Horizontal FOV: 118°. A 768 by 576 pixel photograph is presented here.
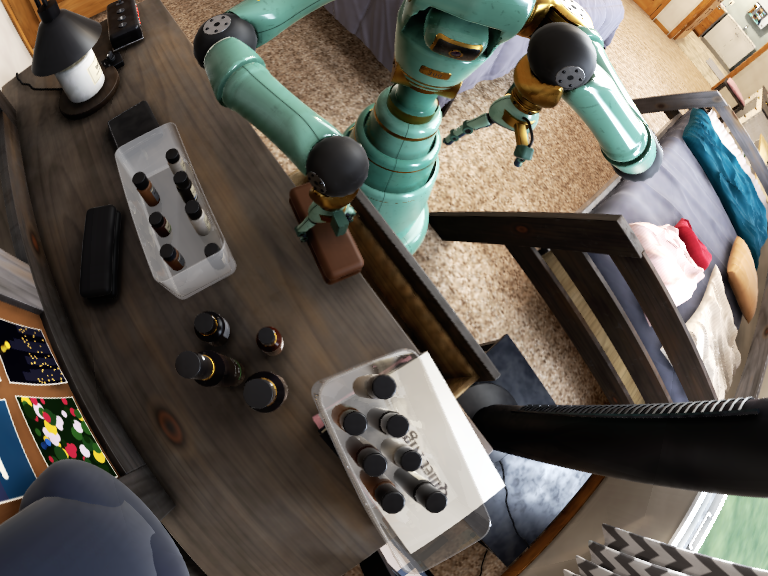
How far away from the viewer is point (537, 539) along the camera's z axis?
1297 mm

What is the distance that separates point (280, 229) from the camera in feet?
1.927

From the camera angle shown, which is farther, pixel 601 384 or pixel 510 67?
pixel 510 67

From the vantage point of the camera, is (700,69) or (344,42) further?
(700,69)

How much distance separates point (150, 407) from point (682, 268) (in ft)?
4.786

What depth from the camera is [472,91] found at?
1.841 metres

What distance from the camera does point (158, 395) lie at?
18.82 inches

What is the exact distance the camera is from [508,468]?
107.1 cm

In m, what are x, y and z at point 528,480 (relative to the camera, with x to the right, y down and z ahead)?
(0.483, 0.644, 1.074)

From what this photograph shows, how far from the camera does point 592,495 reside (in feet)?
4.329

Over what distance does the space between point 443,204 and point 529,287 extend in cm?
53.3

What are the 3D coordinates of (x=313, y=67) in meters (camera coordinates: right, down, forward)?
(-0.358, -1.118, 1.649)

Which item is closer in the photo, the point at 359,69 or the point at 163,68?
the point at 163,68

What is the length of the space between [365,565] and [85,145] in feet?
3.028

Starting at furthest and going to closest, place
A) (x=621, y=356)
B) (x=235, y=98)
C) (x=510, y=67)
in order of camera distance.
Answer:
1. (x=510, y=67)
2. (x=621, y=356)
3. (x=235, y=98)

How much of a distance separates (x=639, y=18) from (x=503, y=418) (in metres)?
5.381

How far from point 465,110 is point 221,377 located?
1.853m

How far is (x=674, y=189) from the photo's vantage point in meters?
1.197

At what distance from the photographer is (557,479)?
1.096 metres

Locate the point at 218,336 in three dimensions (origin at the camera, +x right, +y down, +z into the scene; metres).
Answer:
(-0.224, 0.066, 0.470)

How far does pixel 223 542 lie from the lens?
441 mm

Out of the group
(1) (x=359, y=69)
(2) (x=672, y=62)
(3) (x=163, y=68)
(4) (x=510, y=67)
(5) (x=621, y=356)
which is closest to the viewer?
(3) (x=163, y=68)

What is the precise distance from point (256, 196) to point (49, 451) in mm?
490
